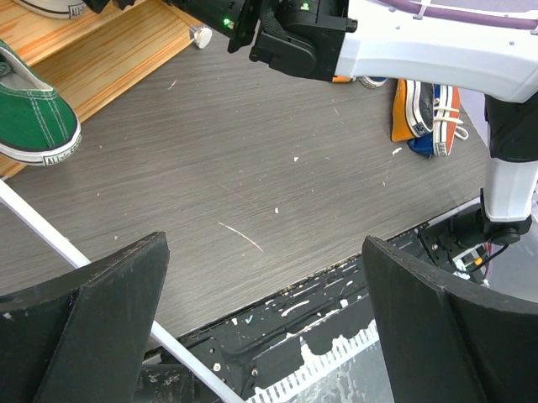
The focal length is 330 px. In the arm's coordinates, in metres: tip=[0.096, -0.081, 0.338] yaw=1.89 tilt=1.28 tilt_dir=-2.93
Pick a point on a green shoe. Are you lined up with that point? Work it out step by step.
Green shoe: at (39, 126)
Going straight down, the gripper lands at: (181, 302)
Offset right in the picture ≈ -0.145 m
Offset up in the picture ≈ 0.113 m
Picture right, in the arm's axes = (cos(yaw), sin(yaw)) = (cos(1.89), sin(1.89)) = (-0.314, 0.949)
Picture up, in the arm's axes = (-sin(yaw), cos(yaw)) = (-0.949, -0.314)
Move = offset right × picture right + offset up × picture up = -0.145 × (-0.314, 0.949) + 0.113 × (-0.949, -0.314) = (-0.062, -0.173) m
Goal = tip + move = (0.096, -0.081) + (-0.062, -0.173) = (0.034, -0.254) m
Distance to move = √((-0.062)² + (-0.173)²) = 0.184 m
Lined up (within 0.02 m)? 0.184 ≥ 0.02, so no
